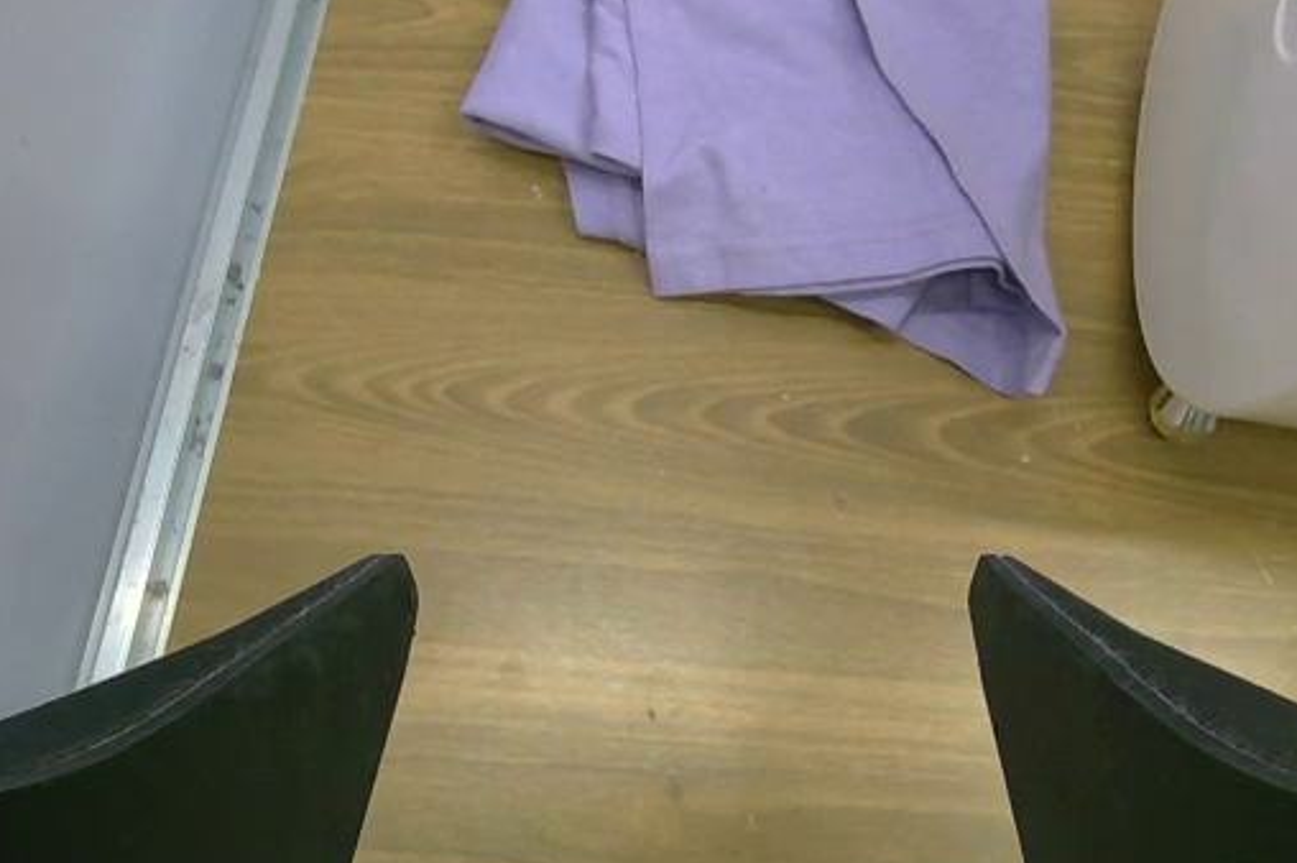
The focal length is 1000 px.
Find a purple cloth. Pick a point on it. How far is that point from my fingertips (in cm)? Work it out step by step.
Where the fingertips would meet: pixel (688, 580), depth ≈ 14.9 cm
Purple cloth: pixel (785, 77), depth ≈ 36.6 cm
Forward = object depth − fingertip depth = 36.6 − 14.9 = 21.7 cm
Right of the fingertips ≈ 2.6 cm
Down from the fingertips ≈ -15.7 cm
Total distance = √(forward² + right² + down²) = √(21.7² + 2.6² + (-15.7)²) = 26.9 cm
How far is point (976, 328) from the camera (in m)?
0.374
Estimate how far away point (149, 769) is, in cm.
8.3
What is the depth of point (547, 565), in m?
0.345
